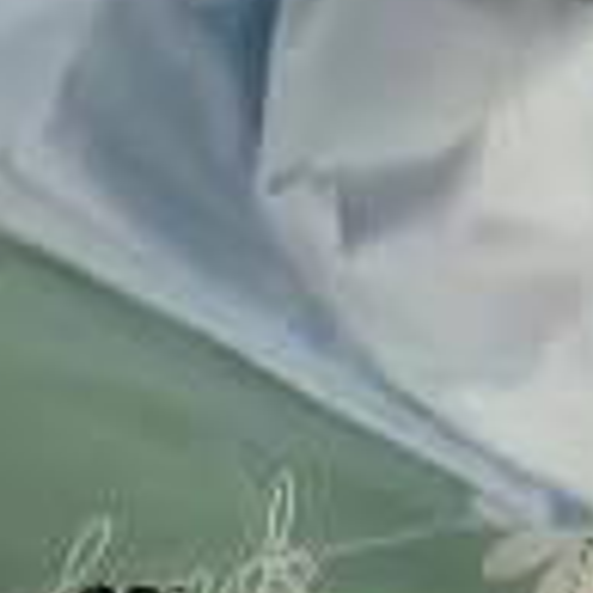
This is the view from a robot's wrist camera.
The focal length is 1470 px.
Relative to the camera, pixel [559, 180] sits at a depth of 51.3 centimeters.
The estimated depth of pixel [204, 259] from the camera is 45.3 centimeters.
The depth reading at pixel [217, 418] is 44.5 centimeters.
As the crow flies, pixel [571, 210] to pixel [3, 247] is 20.2 centimeters.
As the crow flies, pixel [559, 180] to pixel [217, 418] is 15.2 centimeters.
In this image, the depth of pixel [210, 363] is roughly 44.7 centimeters.
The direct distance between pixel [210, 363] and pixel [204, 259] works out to 3.2 centimeters.
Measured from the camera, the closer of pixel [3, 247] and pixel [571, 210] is pixel [3, 247].
